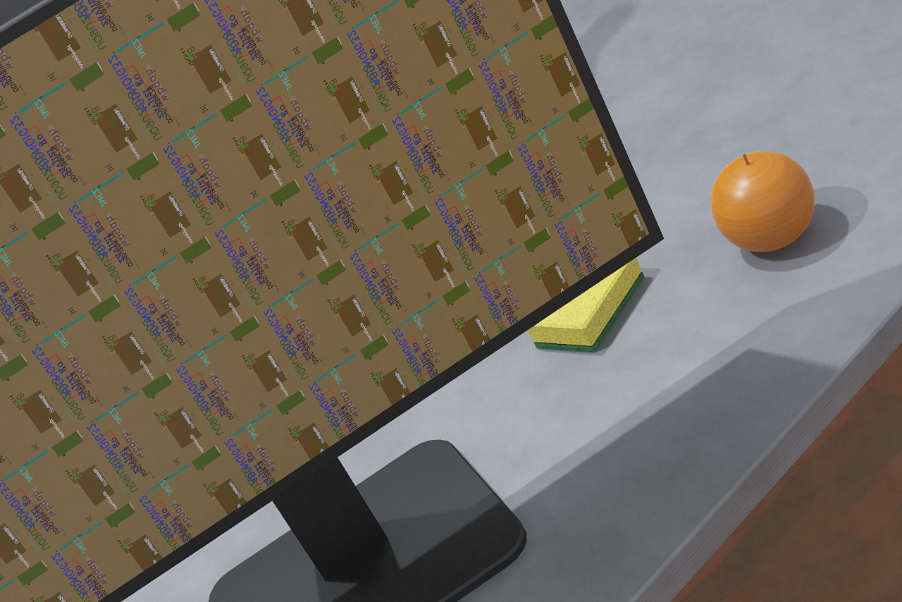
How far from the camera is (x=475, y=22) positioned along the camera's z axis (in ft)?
3.742

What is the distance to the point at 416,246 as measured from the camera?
3.899ft

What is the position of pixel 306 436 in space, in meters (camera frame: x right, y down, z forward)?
(-0.099, 0.094, 1.213)

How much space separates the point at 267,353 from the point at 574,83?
0.276 m

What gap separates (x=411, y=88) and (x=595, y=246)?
0.194m

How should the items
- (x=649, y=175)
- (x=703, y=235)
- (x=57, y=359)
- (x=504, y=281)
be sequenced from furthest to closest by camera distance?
(x=649, y=175) > (x=703, y=235) > (x=504, y=281) > (x=57, y=359)

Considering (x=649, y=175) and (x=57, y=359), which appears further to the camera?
(x=649, y=175)

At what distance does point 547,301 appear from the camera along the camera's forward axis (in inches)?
49.20

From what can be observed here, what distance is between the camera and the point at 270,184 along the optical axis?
1.127m

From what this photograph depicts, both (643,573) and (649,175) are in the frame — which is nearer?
(643,573)

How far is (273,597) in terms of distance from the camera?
1290 mm

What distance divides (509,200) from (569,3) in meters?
0.705

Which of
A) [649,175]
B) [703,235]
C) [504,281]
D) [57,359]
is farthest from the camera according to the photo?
[649,175]

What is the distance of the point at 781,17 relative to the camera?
165.2 centimetres

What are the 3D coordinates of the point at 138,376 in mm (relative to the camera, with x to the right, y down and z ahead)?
(-203, 49, 1142)

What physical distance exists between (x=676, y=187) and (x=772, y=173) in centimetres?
17.6

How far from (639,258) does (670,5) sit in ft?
1.359

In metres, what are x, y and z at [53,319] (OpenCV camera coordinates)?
(-0.250, 0.012, 1.103)

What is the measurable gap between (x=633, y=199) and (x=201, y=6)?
1.153 feet

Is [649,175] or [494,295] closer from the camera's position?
[494,295]

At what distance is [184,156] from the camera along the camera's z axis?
1.096m

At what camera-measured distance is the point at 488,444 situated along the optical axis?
1.341 meters

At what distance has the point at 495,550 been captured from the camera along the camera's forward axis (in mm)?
1230
